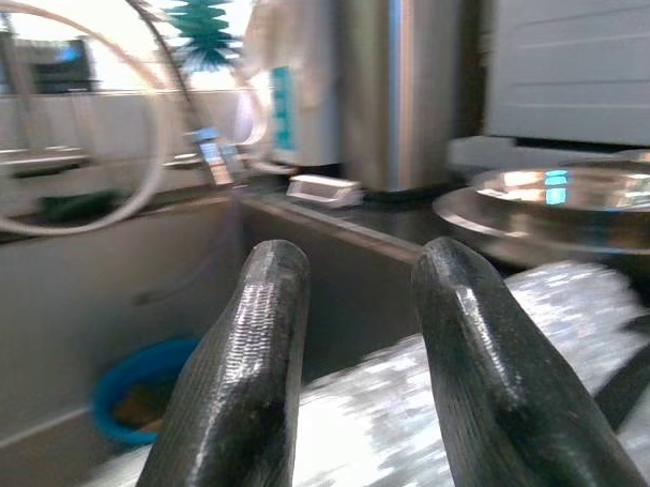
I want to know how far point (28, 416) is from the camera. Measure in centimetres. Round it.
about 46cm
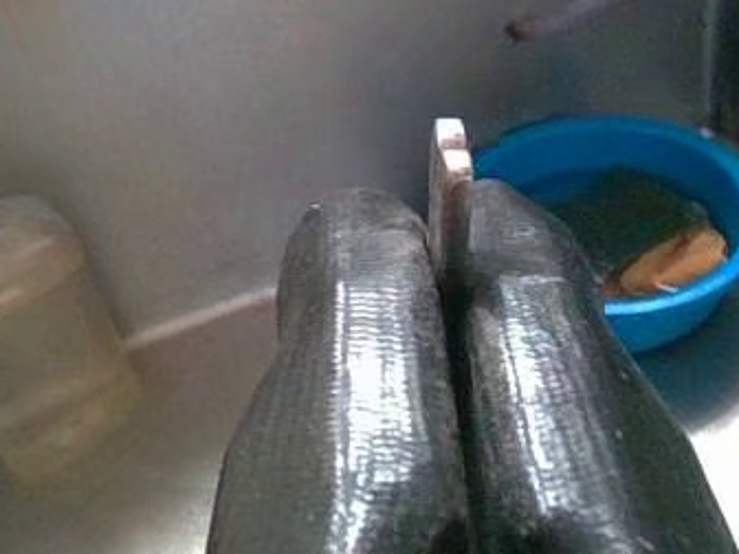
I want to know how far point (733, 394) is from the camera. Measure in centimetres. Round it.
about 42cm
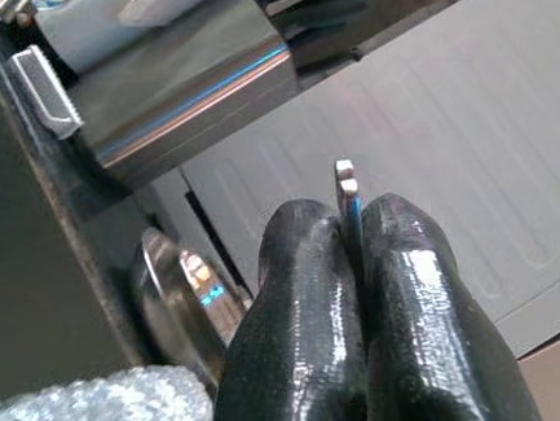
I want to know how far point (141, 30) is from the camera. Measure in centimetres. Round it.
about 53cm
